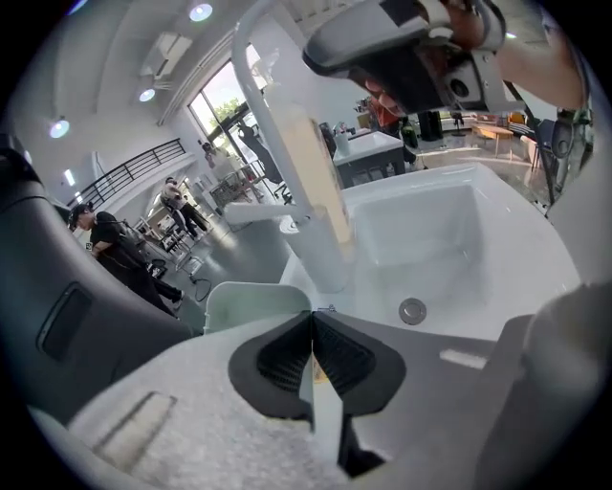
Distance of the spot at pixel (360, 247) from the lens? Report lengths in cm. Number only. 29.4
Distance of the spot at pixel (231, 278) from the lens? Report lengths in cm. Number only. 141.4
Distance of the white arched faucet near (276, 144) from the lens? Report lengths in cm. Number only. 11.4
Distance of the spot at pixel (343, 172) from the lens? Report lengths in cm. Number only. 82.2
Distance of the spot at pixel (245, 259) from the lens? Report lengths in cm. Number only. 157.0
Distance of the spot at pixel (291, 161) from the lens? Report lengths in cm. Number only. 12.7
How do the spot at pixel (270, 168) and the spot at pixel (304, 115) compare, which is closer to the camera? spot at pixel (304, 115)
Give the 3D distance separating the spot at pixel (270, 168) and the spot at pixel (231, 278). Report lengths in cm. Number only. 144.0
